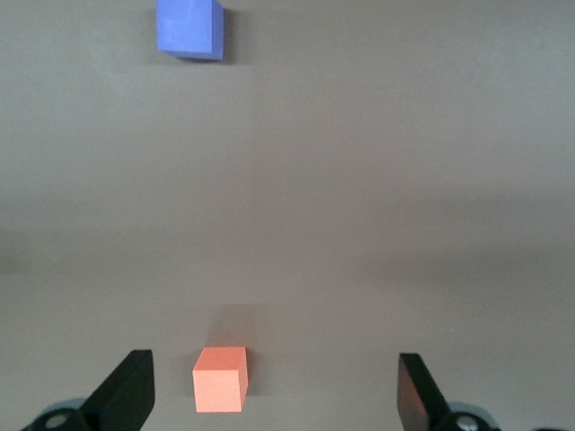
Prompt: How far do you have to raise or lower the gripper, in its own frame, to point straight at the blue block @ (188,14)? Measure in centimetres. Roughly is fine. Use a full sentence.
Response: In the gripper's frame, the vertical correction needed to align with the blue block @ (188,14) is 23 cm up.

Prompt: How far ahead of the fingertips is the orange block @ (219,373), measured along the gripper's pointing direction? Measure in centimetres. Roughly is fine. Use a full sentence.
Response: The fingertips would draw even with the orange block @ (219,373) after a forward move of 36 cm.

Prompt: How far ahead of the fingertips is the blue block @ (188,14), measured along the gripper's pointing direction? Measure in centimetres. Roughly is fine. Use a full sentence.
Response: The fingertips would draw even with the blue block @ (188,14) after a forward move of 31 cm.

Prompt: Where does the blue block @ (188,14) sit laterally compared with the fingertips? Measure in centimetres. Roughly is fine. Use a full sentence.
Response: Measured left/right from the fingertips, the blue block @ (188,14) sits 11 cm left.

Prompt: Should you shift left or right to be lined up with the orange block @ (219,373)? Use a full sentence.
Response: To reach the orange block @ (219,373), the hand has to go left.

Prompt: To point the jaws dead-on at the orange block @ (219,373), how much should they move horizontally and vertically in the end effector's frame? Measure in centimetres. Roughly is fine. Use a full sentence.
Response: Aligning the claw with the orange block @ (219,373) in the gripper's own frame takes 10 cm left and 20 cm down.

